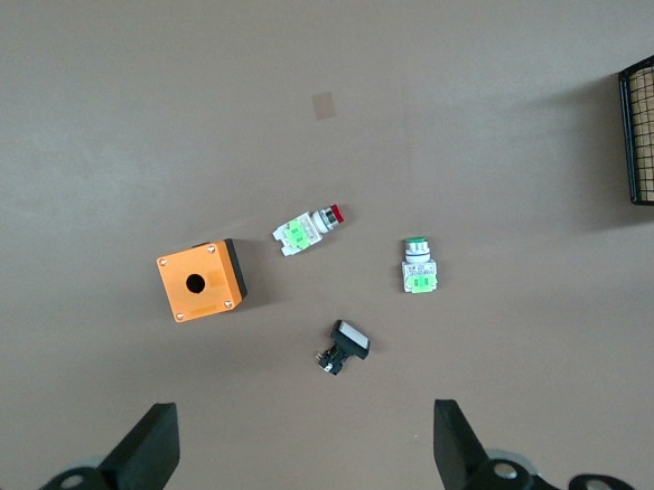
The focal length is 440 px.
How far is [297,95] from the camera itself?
20.36 inches

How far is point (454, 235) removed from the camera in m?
0.527

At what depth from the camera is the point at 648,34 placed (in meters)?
0.487

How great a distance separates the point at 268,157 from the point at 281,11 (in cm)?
16.9

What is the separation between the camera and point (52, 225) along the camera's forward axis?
0.555m

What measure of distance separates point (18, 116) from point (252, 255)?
0.335 meters

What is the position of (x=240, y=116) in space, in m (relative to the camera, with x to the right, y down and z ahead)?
(-0.104, -0.154, 0.524)

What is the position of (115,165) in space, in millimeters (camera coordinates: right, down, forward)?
(-261, -99, 541)

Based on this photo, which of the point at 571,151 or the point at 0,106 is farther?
the point at 0,106

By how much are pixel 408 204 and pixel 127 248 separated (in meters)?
0.357

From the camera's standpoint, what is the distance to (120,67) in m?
0.526

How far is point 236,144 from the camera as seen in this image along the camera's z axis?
52.9 centimetres

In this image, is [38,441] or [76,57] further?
[38,441]

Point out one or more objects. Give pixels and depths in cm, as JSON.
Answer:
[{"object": "red button", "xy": [308, 229], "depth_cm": 50.9}, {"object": "orange box", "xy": [201, 282], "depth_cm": 50.5}]

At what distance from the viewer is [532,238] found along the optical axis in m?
0.522

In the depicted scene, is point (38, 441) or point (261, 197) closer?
point (261, 197)

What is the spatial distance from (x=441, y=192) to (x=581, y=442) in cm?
37.4

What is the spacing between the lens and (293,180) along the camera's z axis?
53.0 centimetres
